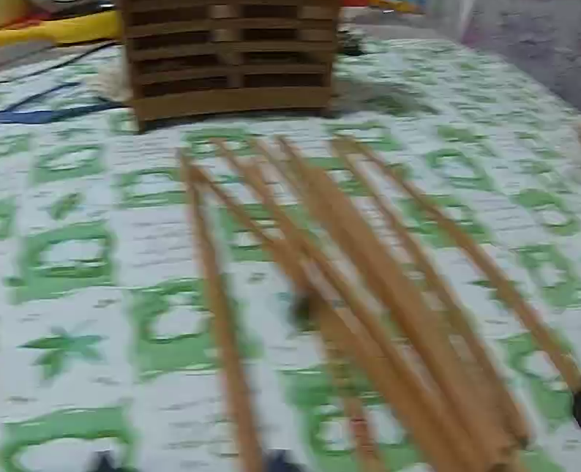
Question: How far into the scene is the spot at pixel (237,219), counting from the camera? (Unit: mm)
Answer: Around 208 mm

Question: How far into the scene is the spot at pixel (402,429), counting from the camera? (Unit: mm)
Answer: Around 131 mm

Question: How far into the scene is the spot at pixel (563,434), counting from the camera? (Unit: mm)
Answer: Around 137 mm

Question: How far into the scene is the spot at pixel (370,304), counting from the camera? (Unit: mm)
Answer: Around 173 mm

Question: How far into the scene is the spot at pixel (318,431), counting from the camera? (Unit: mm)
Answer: Around 127 mm

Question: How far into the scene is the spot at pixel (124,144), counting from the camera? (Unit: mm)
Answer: Around 263 mm

